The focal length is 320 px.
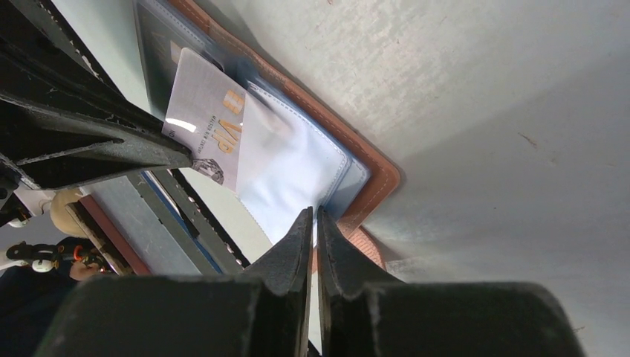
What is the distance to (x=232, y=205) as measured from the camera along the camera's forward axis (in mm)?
227

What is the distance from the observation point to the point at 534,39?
0.239 feet

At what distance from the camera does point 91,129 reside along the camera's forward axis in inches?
6.15

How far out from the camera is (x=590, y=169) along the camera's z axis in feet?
0.260

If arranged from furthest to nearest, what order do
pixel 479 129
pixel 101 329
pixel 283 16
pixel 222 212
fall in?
1. pixel 222 212
2. pixel 283 16
3. pixel 479 129
4. pixel 101 329

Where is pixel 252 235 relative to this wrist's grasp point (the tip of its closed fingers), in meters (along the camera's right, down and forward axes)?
(-0.045, 0.024, 0.082)

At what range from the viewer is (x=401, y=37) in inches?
3.62

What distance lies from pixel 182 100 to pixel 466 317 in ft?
0.495

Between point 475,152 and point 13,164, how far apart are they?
0.667ft

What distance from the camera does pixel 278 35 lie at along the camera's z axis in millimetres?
120

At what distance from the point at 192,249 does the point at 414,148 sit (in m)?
0.296

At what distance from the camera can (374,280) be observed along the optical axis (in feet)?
0.236

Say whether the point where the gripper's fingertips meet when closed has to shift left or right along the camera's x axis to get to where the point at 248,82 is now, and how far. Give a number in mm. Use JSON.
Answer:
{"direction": "left", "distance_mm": 27}

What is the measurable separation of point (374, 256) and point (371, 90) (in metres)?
0.074

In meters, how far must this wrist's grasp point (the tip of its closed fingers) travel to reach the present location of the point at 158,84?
0.113

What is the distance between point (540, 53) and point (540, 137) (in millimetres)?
21

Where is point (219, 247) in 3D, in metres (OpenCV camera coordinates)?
(-0.089, 0.062, 0.289)

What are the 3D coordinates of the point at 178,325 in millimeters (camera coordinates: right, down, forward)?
(-13, 14, 30)

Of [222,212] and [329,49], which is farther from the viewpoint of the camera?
[222,212]

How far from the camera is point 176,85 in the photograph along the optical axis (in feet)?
0.471

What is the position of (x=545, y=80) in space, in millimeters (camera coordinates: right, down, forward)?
(54, -23, 76)

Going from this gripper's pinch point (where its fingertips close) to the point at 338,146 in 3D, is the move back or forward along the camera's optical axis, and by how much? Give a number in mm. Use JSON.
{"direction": "back", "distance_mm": 26}

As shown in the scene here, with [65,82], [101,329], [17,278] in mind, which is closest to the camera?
[101,329]

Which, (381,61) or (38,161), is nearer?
(381,61)

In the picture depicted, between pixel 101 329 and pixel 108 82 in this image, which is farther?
pixel 108 82

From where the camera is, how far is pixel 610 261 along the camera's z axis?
0.287 ft

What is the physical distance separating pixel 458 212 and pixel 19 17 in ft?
0.661
